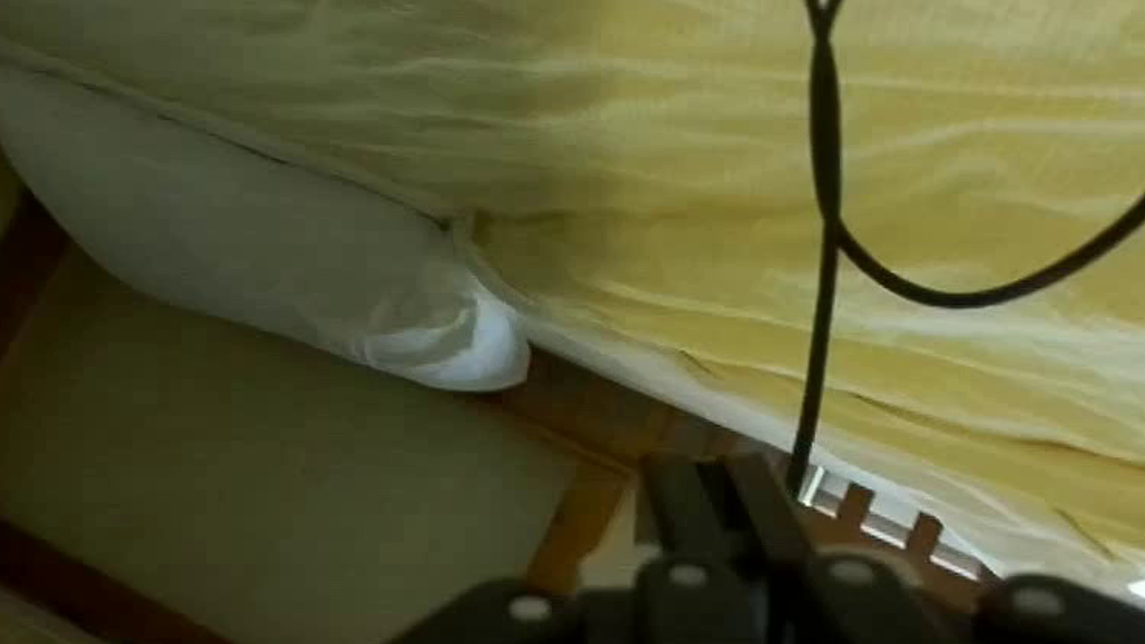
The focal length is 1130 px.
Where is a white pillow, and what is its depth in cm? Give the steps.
Location: (245, 238)
Edge pixels: (7, 151), (524, 339)
Span in the image = √((524 − 7)² + (339 − 151)²) = 550 px
Actual span ≈ 64.3 cm
Distance = focal length × actual span / span in the image = 1130 × 64.3 / 550 = 132.1 cm
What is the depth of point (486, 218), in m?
1.103
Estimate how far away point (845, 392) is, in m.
0.954
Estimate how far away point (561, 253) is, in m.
1.029
